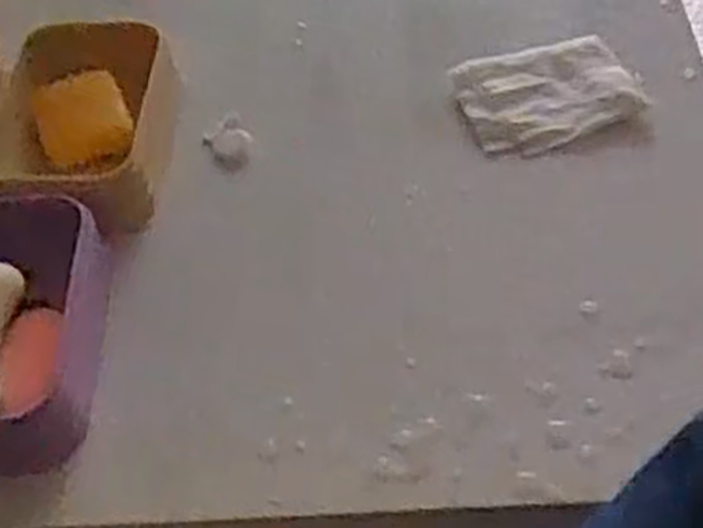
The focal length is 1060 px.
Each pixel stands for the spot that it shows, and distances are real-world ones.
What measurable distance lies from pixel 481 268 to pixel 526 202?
51 mm

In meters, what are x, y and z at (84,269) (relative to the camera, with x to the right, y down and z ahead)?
(-0.127, 0.003, 0.512)

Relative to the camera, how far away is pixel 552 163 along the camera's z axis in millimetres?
563

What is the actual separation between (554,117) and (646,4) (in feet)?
0.414

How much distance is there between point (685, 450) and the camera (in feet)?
1.033

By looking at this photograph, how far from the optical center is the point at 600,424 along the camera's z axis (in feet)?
1.496

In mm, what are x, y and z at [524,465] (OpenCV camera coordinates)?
(73, 86, 449)

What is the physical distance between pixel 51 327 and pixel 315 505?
15.3 centimetres

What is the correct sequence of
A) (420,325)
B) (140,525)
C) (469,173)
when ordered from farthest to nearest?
1. (469,173)
2. (420,325)
3. (140,525)

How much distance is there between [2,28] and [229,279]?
1.179ft

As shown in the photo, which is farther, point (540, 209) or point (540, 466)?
point (540, 209)

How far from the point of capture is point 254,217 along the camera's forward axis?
540mm

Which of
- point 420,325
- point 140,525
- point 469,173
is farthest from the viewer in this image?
point 469,173

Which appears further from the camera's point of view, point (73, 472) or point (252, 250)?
point (252, 250)

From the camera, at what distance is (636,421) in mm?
455

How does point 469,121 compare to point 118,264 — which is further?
point 469,121

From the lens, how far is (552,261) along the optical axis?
514mm

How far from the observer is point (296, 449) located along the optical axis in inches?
17.99

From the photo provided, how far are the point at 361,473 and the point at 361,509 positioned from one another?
15 mm

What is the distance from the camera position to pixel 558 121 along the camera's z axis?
1.896 feet

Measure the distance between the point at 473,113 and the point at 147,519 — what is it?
0.281 meters

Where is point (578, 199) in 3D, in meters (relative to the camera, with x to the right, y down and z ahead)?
(0.117, -0.033, 0.542)

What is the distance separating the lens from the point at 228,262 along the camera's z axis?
52.6 cm
